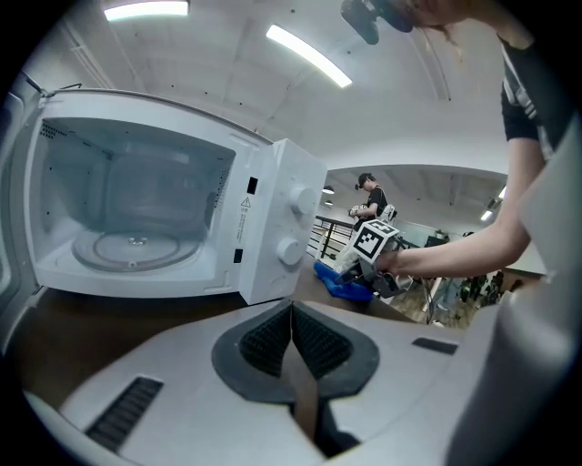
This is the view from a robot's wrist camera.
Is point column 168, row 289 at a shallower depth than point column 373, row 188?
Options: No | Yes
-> Yes
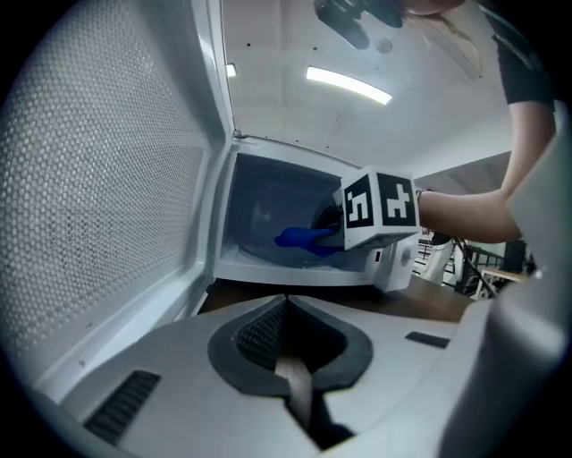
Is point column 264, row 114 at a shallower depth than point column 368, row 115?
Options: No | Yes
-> No
